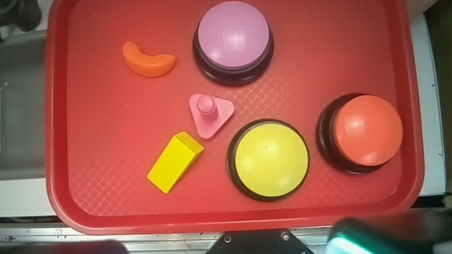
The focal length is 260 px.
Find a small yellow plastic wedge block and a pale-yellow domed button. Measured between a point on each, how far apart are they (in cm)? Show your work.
Small yellow plastic wedge block: at (175, 162), depth ≈ 26.2 cm
Pale-yellow domed button: at (267, 160), depth ≈ 24.4 cm
Difference in the image plane ≈ 9.0 cm
Depth difference = 26.2 - 24.4 = 1.8 cm
Total distance = √(difference in the image plane² + depth difference²) = √(9.0² + 1.8²) = 9.2 cm
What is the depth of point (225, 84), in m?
0.28
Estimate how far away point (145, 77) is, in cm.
28.2
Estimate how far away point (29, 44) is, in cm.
28.4
